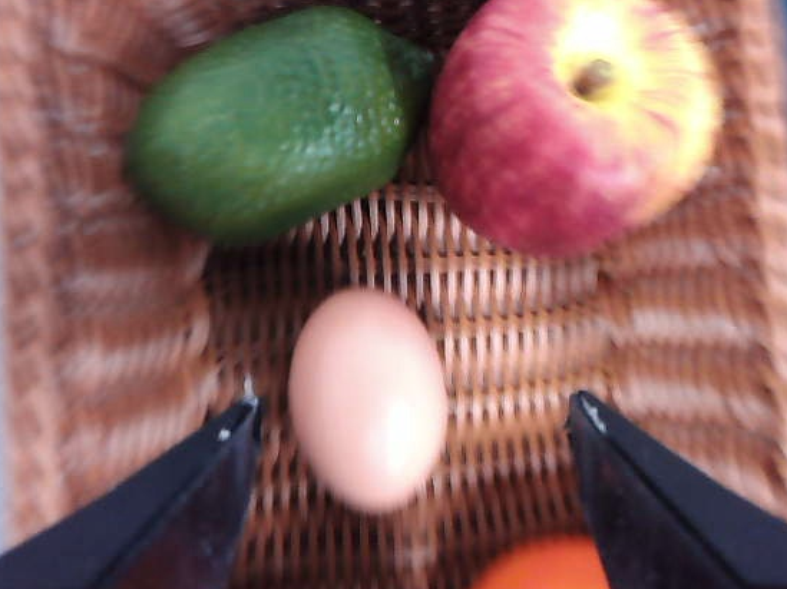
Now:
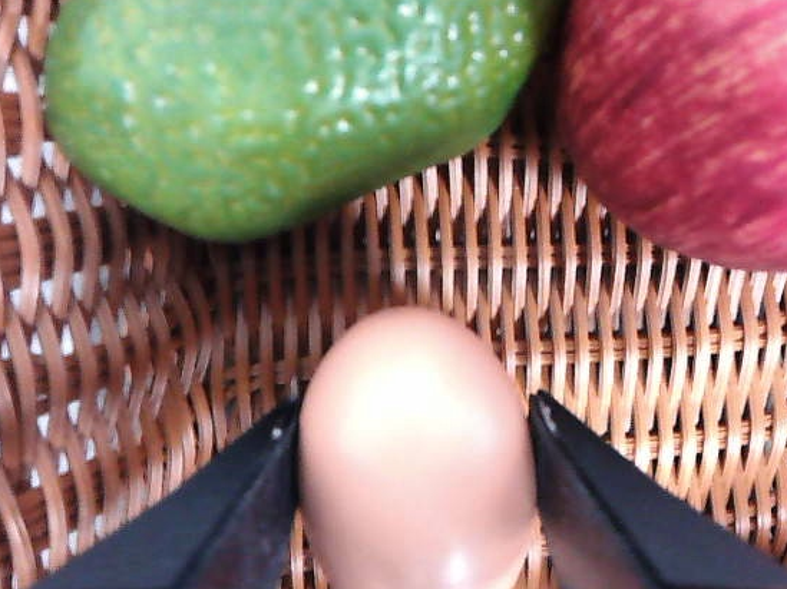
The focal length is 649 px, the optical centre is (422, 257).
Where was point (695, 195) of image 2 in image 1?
[493, 203]
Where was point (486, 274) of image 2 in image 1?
[397, 277]
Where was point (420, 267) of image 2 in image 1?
[352, 273]
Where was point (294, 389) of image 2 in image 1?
[265, 363]
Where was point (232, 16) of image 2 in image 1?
[242, 111]
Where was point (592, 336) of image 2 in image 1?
[471, 319]
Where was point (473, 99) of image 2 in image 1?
[373, 155]
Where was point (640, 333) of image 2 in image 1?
[502, 316]
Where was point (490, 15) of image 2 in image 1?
[380, 109]
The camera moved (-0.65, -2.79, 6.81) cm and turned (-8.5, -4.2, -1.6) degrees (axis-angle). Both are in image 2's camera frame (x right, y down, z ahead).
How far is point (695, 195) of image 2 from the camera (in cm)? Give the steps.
Same point in image 1: (493, 203)
Lens distortion: small
With the camera's turn undone = (493, 203) rotated by (8.5, 4.2, 1.6) degrees = (547, 106)
Disparity in x = 547 − 695 = -148 px
Pixels from centre = 547 − 422 = 125 px
Depth = (focal length × move right − pixels from centre × move ahead) ÷ disparity = (649 × (-0.65) − 125 × 6.81) ÷ (-148) = (-421.85 − 851.25) ÷ (-148) = -1273.1 ÷ (-148) = 8.6 cm
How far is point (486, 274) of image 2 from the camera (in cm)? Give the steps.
Same point in image 1: (397, 277)
Lens distortion: small
With the camera's turn undone = (397, 277) rotated by (8.5, 4.2, 1.6) degrees = (445, 180)
Disparity in y = 180 − 274 = -94 px
Pixels from centre = 180 − 257 = -77 px
Depth = (focal length × move down − pixels from centre × move ahead) ÷ disparity = (649 × (-2.79) − (-77) × 6.81) ÷ (-94) = (-1810.71 − (-524.37)) ÷ (-94) = -1286.34 ÷ (-94) = 13.7 cm
